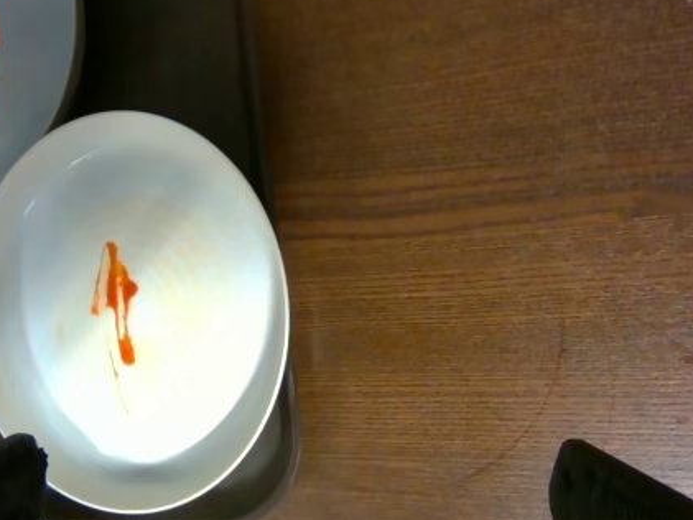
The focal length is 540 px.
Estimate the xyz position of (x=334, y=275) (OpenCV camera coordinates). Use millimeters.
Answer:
(-6, 7, 248)

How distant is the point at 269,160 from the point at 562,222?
0.436 feet

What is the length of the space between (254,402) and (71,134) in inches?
6.04

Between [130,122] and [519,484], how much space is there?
233mm

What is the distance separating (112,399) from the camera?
0.258m

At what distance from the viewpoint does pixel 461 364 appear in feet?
0.774

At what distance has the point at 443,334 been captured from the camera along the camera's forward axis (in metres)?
0.238

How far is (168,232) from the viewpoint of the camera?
9.85 inches

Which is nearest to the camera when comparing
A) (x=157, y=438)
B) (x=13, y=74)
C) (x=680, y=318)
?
(x=680, y=318)

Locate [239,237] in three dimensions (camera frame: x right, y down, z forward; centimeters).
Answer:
(-4.9, -1.0, 24.0)

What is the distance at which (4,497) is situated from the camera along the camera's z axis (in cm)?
7.7

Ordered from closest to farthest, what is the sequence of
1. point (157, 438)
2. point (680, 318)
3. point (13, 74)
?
point (680, 318) → point (157, 438) → point (13, 74)

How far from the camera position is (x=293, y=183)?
0.253m

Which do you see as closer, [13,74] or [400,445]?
[400,445]

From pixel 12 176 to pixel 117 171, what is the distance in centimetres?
5.5

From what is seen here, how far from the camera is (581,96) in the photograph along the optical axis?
0.232 meters

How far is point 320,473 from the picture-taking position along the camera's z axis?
24.5 centimetres

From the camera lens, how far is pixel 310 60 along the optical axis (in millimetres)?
255

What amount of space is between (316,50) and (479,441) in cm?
19.2

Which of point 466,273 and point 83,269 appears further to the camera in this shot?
point 83,269

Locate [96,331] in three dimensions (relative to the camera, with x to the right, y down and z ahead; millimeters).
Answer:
(-128, 37, 261)

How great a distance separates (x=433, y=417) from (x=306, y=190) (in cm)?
11.7
